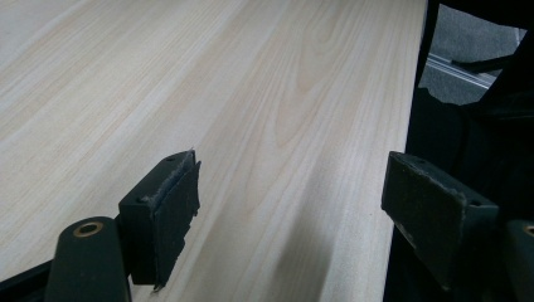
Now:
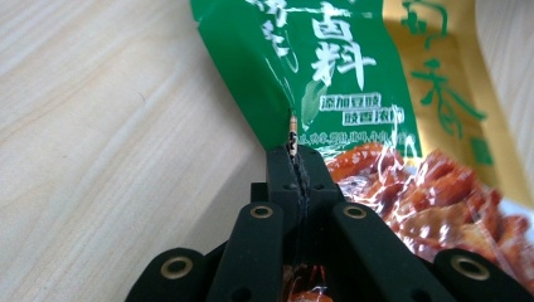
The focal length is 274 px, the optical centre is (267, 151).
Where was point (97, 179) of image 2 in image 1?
[33, 46]
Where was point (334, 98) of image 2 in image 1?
out of view
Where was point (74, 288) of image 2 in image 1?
[13, 103]
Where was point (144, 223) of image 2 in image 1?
[69, 69]
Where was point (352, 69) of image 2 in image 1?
out of view
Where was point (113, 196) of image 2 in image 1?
[46, 55]
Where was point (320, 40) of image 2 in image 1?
out of view
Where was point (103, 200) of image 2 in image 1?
[38, 57]
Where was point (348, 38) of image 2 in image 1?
out of view
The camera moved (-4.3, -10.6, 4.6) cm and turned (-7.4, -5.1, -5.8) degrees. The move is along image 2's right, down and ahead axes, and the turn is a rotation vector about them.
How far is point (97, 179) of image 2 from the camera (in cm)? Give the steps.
Match in image 1: (33, 46)
Lens distortion: small
Without the rotation = (33, 46) rotated by (7.4, 5.1, 5.8) degrees = (72, -10)
Shift in y = -10 - 179 = -189 px
Pixels from centre = -10 - 151 = -161 px
Depth = (focal length * move down - pixels from centre * move ahead) / shift = (274 * (-10.6) - (-161) * 4.6) / (-189) = (-2904.4 - (-740.6)) / (-189) = -2163.8 / (-189) = 11.4 cm
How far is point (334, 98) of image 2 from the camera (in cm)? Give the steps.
Match in image 1: out of view, so can't triangulate
Depth ≈ 10.3 cm
